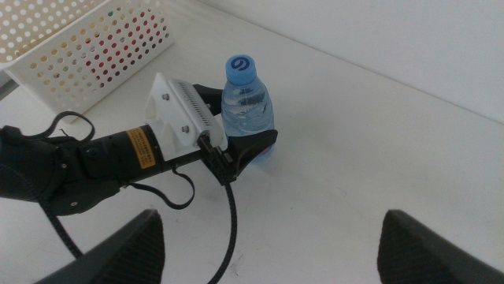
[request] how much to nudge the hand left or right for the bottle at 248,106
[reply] left 1.0 cm
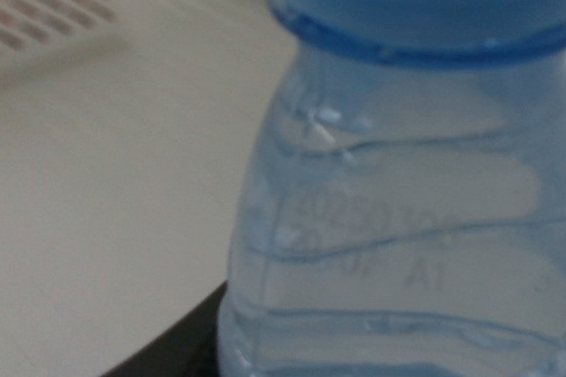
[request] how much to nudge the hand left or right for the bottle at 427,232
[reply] right 1.7 cm
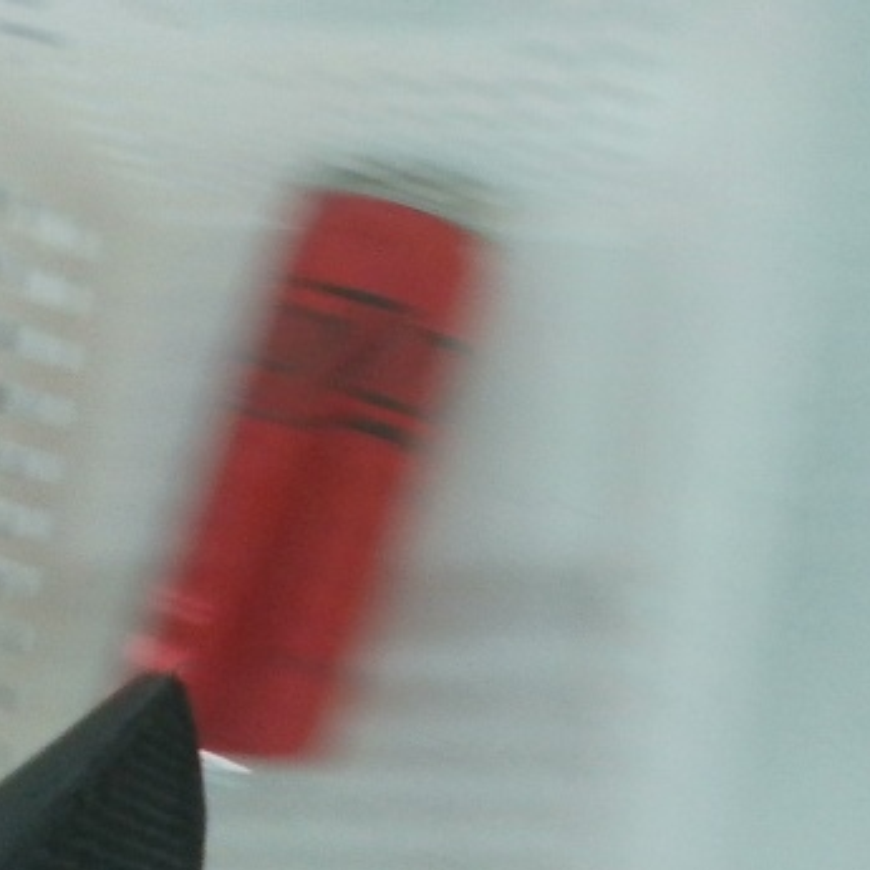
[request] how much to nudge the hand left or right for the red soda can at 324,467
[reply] left 4.8 cm
